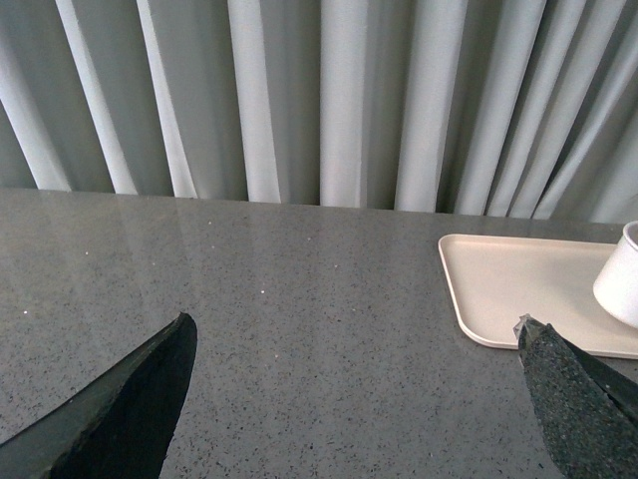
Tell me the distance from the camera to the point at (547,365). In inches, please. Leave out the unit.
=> 3.4
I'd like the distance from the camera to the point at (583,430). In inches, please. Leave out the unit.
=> 3.0
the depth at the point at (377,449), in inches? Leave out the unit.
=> 12.4
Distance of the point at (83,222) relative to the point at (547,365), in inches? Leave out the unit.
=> 28.0
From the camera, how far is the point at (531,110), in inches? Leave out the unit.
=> 22.0
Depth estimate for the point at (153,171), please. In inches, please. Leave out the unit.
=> 28.5
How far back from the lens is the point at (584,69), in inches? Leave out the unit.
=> 20.5
